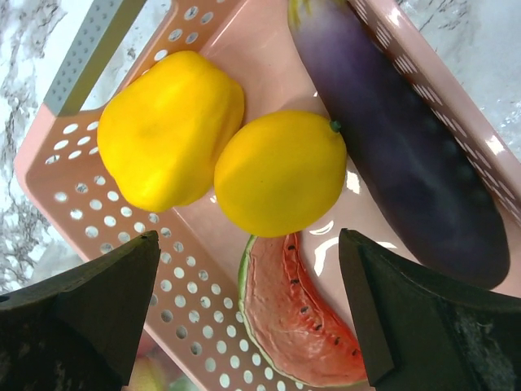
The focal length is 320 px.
Looking at the lemon at x=279, y=177, how wide is it? Measure in centimetres. Roughly is fine. Use a full sentence.
Width-wise, the lemon at x=279, y=177 comes in at 8 centimetres.

Which sits closer to the camera, the pink basket at x=194, y=321 or the purple aubergine at x=431, y=195, in this frame? Use a full sentence.
Between the purple aubergine at x=431, y=195 and the pink basket at x=194, y=321, the nearer to the camera turns out to be the purple aubergine.

In this picture, how far from the camera is the watermelon slice at x=303, y=338? Measure in centimetres. Roughly is fine. Use a full sentence.
The distance between the lens and the watermelon slice at x=303, y=338 is 23 centimetres.

